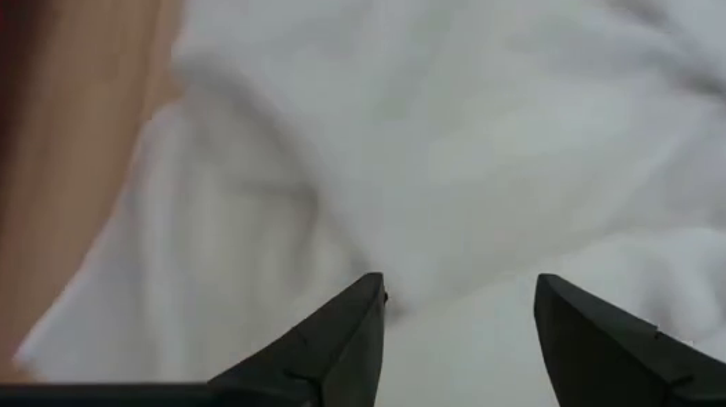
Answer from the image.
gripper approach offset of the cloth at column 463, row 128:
17 centimetres.
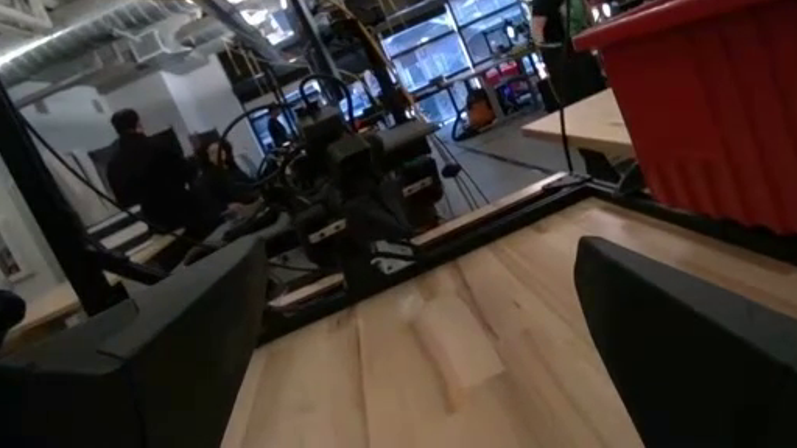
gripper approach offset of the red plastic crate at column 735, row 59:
27 centimetres.
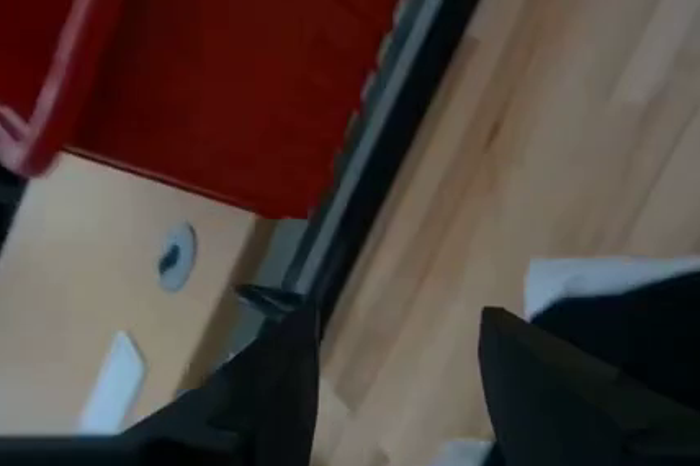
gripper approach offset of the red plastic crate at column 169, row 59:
22 centimetres.
